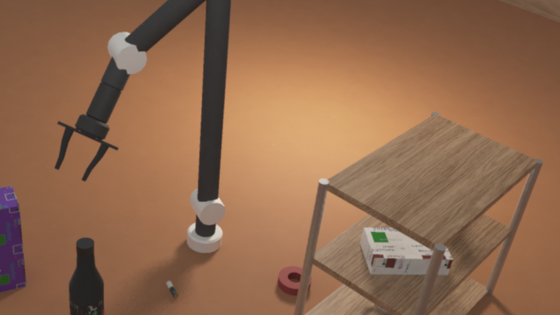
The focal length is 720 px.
**How distant is the bottle at 86,288 from the box at 398,253?**
0.56 m

**Figure out whether pixel 442,292 or pixel 276,251 is nearer the camera.**
pixel 442,292

**how far apart pixel 442,292 and pixel 456,295**
0.27 m

**What's the depth to pixel 36,235?**
1.56 m

**At what distance from the camera does the bottle at 86,288 appear?**
1.23 m

**Which is nearest the camera out of the box at 398,253 and pixel 456,295?**
the box at 398,253

**For the log: distance between pixel 90,290 and pixel 73,312?**
0.06 m

**Can you estimate how far pixel 36,235 is from pixel 384,192?**
0.79 m

